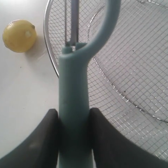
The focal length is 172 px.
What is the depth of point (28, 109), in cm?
32.4
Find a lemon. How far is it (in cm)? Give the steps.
Position in the image: (19, 36)
Opposite edges: (10, 50), (29, 21)
Apparent span = √((29 - 10)² + (50 - 21)²) = 35 px
Actual span ≈ 6.3 cm
Depth = focal length · actual span / apparent span = 172 · 6.3 / 35 = 31.0 cm
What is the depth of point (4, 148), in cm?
33.1
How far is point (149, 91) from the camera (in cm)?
23.5
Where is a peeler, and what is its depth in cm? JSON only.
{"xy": [74, 91], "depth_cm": 11.0}
